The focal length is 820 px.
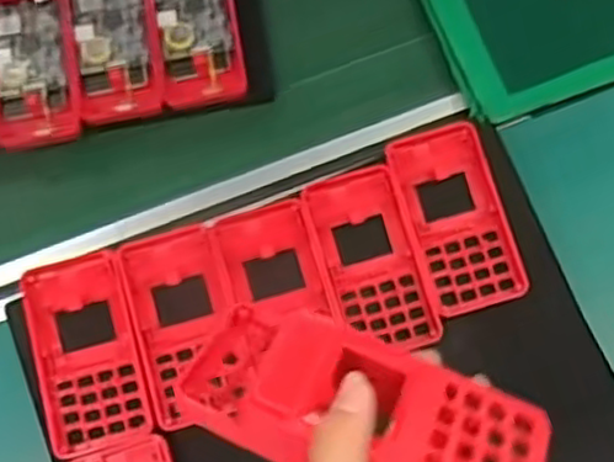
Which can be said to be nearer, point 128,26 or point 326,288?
point 326,288

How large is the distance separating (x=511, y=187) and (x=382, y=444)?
0.925 ft

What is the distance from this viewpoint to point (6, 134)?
627mm

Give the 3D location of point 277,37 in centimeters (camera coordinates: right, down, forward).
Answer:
(-2.1, -14.8, 66.0)

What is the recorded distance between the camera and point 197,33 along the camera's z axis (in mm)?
643

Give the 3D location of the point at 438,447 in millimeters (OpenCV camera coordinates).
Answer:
(52, 86, 316)

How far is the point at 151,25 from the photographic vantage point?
2.120 feet

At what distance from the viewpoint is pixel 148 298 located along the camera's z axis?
1.745 feet

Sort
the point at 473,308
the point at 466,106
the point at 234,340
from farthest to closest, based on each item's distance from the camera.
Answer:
the point at 466,106 > the point at 473,308 > the point at 234,340

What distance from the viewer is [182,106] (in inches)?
24.70

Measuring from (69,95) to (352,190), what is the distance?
230 millimetres

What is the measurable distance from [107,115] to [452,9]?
269mm

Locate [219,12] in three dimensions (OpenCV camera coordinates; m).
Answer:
(-0.065, -0.163, 0.648)

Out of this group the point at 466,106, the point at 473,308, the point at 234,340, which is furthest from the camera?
the point at 466,106

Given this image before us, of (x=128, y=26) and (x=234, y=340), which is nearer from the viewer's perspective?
(x=234, y=340)

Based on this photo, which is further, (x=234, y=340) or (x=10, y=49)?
(x=10, y=49)

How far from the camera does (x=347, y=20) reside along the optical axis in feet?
2.16

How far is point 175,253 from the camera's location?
0.54 metres

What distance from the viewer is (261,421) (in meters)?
0.31

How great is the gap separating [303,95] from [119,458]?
11.90 inches

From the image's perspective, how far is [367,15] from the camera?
0.66 m

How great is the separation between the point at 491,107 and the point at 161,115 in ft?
0.80

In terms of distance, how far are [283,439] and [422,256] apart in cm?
23.9
